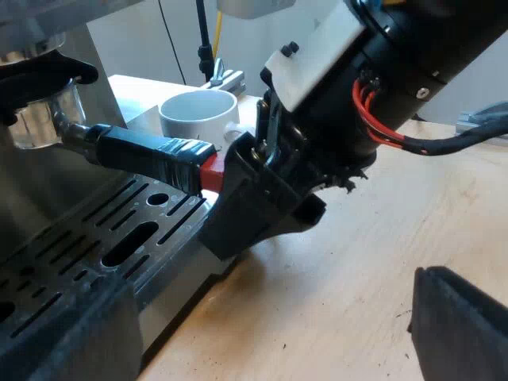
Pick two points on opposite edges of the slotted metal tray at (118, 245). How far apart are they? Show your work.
True size ≈ 16.5 cm
Edges: (11, 254), (226, 267)
Size in the image = √((226 − 11)² + (267 − 254)²) = 215 px
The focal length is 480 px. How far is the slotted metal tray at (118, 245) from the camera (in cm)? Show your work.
Depth = focal length × true size ÷ size in the image = 480 × 16.5 ÷ 215 = 36.8 cm
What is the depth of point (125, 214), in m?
0.404
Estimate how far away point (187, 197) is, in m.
0.418
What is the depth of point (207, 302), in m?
0.391
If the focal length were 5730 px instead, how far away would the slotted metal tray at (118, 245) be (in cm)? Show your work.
Depth = focal length × true size ÷ size in the image = 5730 × 16.5 ÷ 215 = 439.7 cm
